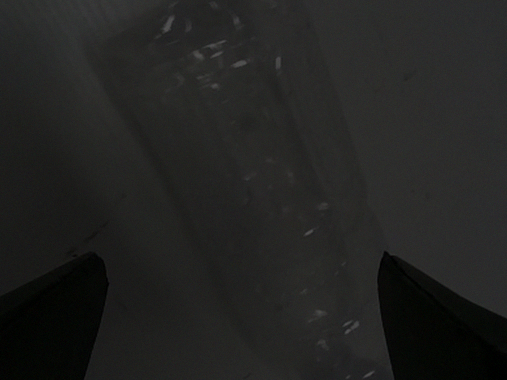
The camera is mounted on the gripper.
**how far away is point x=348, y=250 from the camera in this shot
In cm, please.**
23.9

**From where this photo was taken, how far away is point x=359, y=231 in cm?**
24.0

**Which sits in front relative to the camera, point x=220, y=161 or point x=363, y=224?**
point x=220, y=161

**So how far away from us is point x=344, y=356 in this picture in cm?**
25.6

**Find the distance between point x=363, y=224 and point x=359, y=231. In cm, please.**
0.4

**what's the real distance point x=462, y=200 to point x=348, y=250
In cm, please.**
7.7

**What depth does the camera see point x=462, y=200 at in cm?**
26.9

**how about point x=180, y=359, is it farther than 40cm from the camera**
no

